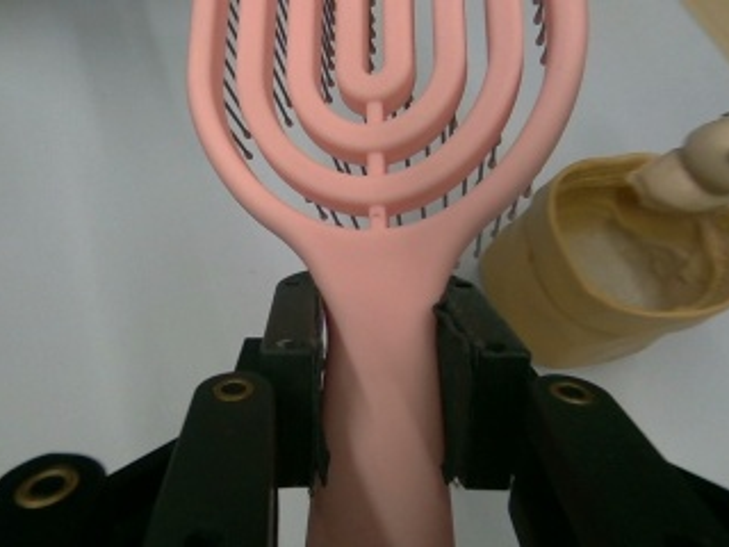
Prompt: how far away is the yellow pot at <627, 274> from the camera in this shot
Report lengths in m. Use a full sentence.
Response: The yellow pot at <627, 274> sits 0.237 metres from the camera.

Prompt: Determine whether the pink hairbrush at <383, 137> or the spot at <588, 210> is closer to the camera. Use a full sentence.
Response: Of the pink hairbrush at <383, 137> and the spot at <588, 210>, the lower depth value goes to the pink hairbrush at <383, 137>.

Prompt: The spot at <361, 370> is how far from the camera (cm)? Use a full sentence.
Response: The spot at <361, 370> appears at a camera distance of 7.3 centimetres.

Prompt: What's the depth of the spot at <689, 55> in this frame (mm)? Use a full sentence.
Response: From the viewpoint of this photo, the spot at <689, 55> is 330 millimetres away.

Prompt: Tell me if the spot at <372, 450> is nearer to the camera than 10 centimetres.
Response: Yes

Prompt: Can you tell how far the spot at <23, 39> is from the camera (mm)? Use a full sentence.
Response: Relative to the camera, the spot at <23, 39> sits at a depth of 263 millimetres.

